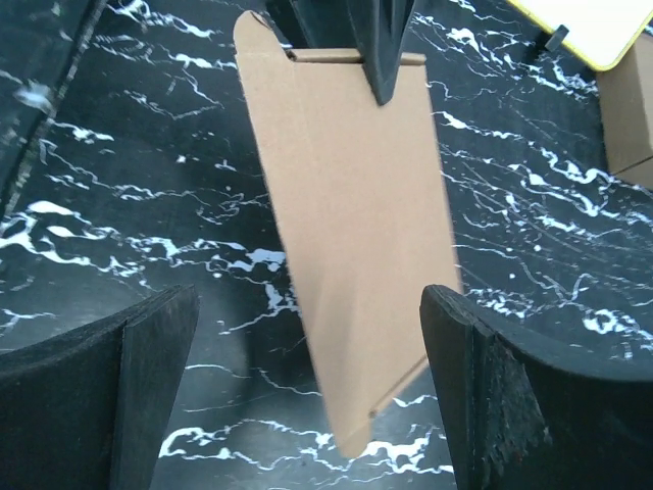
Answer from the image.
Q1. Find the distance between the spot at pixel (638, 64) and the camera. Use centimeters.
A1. ~47.1 cm

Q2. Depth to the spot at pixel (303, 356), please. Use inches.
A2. ~11.9 in

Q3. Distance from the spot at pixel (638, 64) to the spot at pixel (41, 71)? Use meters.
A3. ~0.618 m

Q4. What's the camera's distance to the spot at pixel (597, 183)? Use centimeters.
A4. ~46.2 cm

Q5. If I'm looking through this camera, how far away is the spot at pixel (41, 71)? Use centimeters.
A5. ~30.8 cm

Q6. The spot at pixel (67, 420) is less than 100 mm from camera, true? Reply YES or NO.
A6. YES

